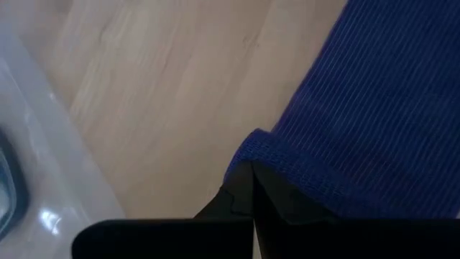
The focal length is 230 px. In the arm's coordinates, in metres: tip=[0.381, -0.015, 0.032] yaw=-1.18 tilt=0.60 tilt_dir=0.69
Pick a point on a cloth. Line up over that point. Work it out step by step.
Cloth: at (361, 142)
Spot straight below the gripper: (258, 174)
Error right in the image: about 0.054 m
Error up in the image: about 0.015 m
Image right, in the arm's axes = (cos(yaw), sin(yaw)) = (cos(-1.18), sin(-1.18)) = (0.381, -0.925)
Image up, in the arm's axes = (-sin(yaw), cos(yaw)) = (0.925, 0.381)
Move = error right * image right + error up * image up = 0.054 * (0.381, -0.925) + 0.015 * (0.925, 0.381) = (0.034, -0.044) m
Target = tip + move = (0.381, -0.015) + (0.034, -0.044) = (0.415, -0.059) m
Distance to move = sqrt(0.034^2 + (-0.044)^2) = 0.056 m
Lined up before the move (within 0.02 m)? 0.056 >= 0.02, so no
